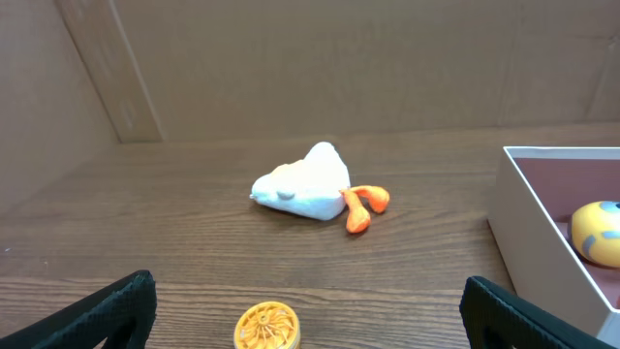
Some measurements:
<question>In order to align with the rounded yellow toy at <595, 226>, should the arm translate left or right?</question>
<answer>right</answer>
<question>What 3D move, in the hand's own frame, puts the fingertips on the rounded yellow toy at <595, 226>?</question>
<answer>right 24.8 cm / down 8.7 cm / forward 15.4 cm</answer>
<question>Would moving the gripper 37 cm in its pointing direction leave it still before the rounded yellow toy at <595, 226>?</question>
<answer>no</answer>
